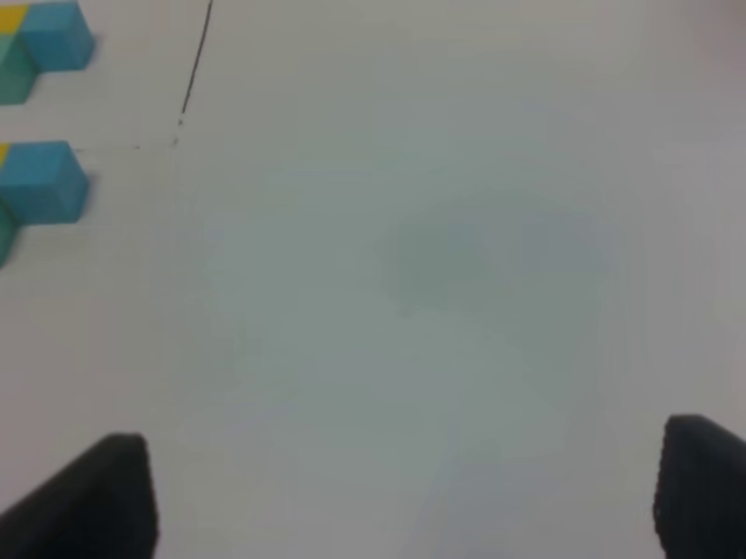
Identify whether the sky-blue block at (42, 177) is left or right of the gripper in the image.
left
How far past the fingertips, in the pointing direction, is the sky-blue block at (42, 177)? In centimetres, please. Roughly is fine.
29
